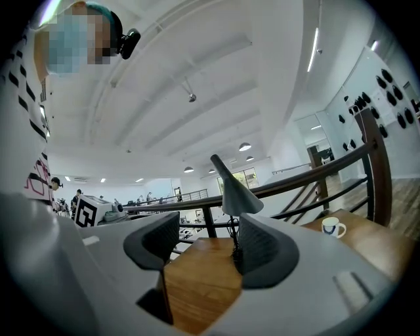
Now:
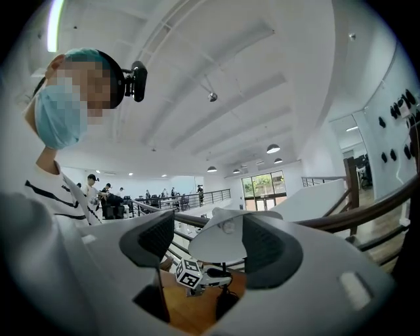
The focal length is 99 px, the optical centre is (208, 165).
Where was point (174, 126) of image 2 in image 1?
[150, 126]
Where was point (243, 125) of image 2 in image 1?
[217, 126]
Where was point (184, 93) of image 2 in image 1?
[163, 93]
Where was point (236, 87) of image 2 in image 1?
[213, 91]
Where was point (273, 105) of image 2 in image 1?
[245, 108]
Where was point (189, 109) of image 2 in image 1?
[167, 109]
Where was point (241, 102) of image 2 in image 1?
[216, 104]
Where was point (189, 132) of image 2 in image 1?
[166, 133]
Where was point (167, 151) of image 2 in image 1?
[141, 153]
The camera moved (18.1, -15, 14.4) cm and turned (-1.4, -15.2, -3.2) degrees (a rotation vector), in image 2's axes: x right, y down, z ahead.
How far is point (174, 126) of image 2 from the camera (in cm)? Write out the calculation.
Same point in image 1: (150, 126)
Lens distortion: too large to triangulate
Estimated depth ≈ 406.7 cm
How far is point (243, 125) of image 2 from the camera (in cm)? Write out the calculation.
Same point in image 1: (217, 126)
Lens distortion: small
Corrected for the turn = (217, 126) rotated by (1.4, 15.2, 3.2) degrees = (248, 122)
Parallax in x = 248 - 243 = 5 px, too small to triangulate
Estimated depth ≈ 436.8 cm
